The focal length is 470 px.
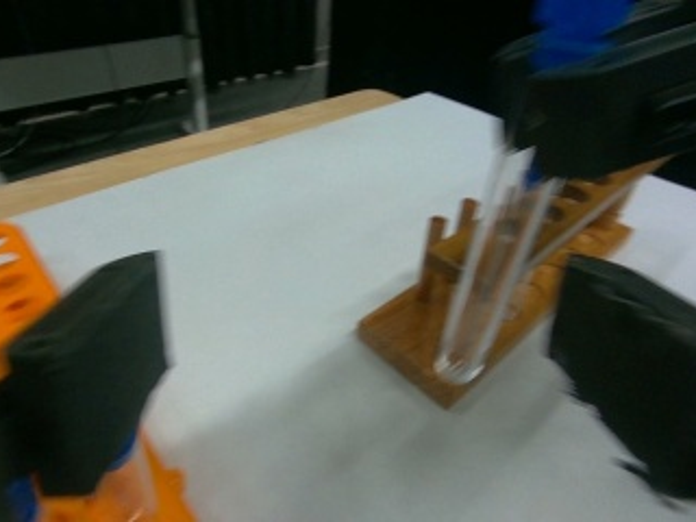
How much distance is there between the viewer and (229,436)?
8.91 inches

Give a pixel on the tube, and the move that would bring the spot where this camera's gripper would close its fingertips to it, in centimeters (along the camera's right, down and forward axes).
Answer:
(494, 272), offset (3.9, -0.4, 1.8)

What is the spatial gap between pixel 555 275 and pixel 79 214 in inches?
14.01

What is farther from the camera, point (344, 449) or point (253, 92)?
point (253, 92)

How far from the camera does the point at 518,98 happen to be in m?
0.110

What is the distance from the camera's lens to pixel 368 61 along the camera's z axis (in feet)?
4.516

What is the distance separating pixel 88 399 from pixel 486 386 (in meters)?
0.238

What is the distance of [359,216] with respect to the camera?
0.392 metres

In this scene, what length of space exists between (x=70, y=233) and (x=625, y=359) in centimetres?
36.3

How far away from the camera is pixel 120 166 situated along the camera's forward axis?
0.461 metres

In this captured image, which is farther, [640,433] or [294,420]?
[294,420]

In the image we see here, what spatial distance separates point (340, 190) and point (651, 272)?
250 millimetres

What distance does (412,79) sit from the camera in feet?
4.160

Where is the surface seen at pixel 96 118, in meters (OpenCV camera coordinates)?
(-1.075, -0.610, 1.938)

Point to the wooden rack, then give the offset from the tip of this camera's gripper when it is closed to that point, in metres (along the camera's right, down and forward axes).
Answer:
(416, 333), offset (0.037, 0.034, 0.159)

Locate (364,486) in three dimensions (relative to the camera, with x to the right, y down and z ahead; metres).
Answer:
(0.007, 0.102, 0.215)

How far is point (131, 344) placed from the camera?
2.96 inches

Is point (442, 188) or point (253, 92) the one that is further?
point (253, 92)

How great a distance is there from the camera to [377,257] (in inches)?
13.78
